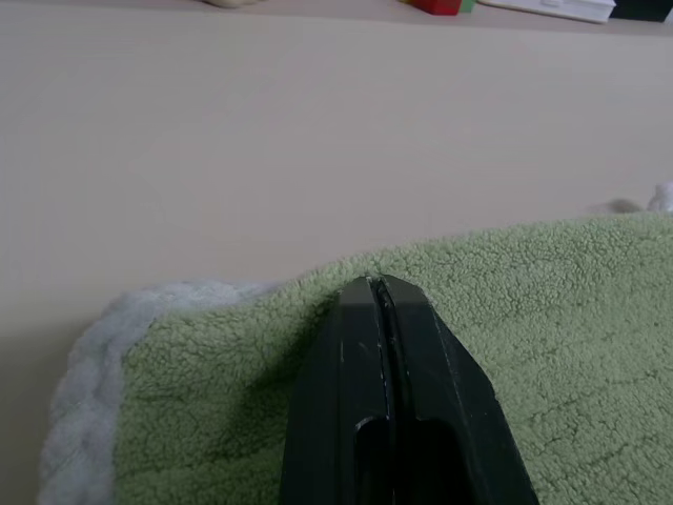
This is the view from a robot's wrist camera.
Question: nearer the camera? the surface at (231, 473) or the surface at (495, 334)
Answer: It's the surface at (231, 473).

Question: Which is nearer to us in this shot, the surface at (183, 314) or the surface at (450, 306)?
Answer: I'd say the surface at (183, 314).

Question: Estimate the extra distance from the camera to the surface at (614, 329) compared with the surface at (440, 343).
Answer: Depth difference is 4.2 centimetres.

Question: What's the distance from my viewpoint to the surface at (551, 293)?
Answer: I'd estimate 11.1 centimetres.

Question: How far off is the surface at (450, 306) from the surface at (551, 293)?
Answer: Approximately 3.0 centimetres.

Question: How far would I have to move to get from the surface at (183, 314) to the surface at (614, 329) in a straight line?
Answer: My estimate is 11.0 centimetres.

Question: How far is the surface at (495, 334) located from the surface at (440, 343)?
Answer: approx 4.2 centimetres

